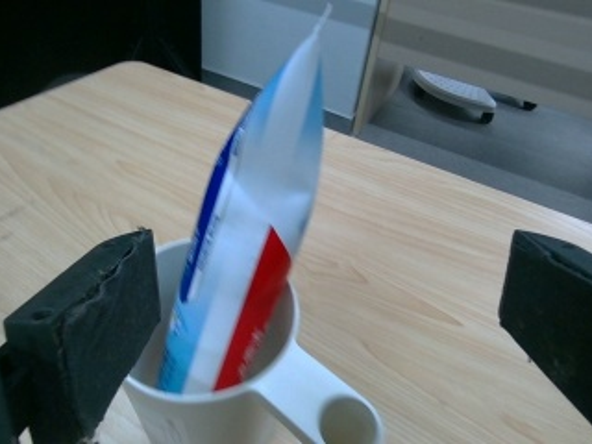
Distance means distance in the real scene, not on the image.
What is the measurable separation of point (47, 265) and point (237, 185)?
20.9 cm

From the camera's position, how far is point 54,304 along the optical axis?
0.202 ft

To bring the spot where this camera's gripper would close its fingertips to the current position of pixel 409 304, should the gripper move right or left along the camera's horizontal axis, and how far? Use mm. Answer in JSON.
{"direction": "right", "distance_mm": 74}

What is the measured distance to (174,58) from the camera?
4.805ft

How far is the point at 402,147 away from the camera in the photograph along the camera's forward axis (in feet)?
5.277

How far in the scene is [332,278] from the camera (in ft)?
0.989

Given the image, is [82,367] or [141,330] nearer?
[82,367]

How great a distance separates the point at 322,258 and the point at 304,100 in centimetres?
19.9

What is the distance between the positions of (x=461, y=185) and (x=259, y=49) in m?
1.397

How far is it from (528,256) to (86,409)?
87 mm

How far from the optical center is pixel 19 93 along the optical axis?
4.494ft

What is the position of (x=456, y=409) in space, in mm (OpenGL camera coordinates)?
(94, -111, -236)

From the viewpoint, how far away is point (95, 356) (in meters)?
0.067

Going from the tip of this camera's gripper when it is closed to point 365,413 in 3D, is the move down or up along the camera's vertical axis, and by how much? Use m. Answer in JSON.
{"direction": "down", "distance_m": 0.057}

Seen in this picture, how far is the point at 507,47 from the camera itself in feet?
4.009

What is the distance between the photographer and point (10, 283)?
26.8cm

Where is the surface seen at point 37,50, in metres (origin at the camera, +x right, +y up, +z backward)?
(-0.871, 0.578, -1.344)

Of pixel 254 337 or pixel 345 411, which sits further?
pixel 254 337

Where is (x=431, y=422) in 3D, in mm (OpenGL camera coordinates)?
(78, -115, -230)

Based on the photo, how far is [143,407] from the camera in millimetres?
145

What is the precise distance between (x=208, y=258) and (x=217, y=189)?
2.8 centimetres

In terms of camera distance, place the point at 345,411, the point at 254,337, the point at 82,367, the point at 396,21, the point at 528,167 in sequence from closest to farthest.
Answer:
the point at 82,367 → the point at 345,411 → the point at 254,337 → the point at 396,21 → the point at 528,167

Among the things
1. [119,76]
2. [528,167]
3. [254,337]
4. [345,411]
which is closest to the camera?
[345,411]

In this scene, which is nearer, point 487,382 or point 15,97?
point 487,382

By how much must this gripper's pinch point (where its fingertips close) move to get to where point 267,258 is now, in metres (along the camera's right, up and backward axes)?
(-0.020, -0.007, -0.042)

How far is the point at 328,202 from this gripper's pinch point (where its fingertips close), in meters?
0.257
